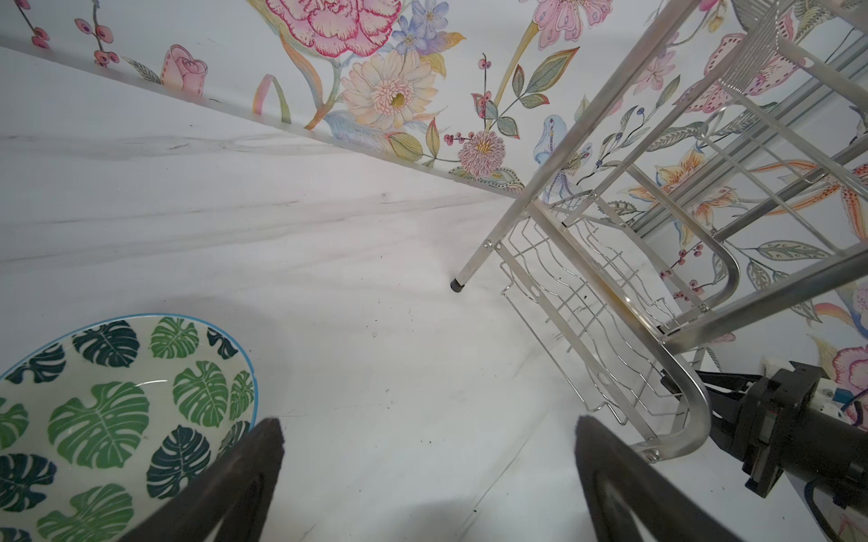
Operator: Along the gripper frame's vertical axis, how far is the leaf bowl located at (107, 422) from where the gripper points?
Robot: Down by 83 mm.
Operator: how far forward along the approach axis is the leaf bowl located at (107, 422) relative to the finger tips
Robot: 72 mm.
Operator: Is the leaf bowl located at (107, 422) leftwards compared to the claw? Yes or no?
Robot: Yes.
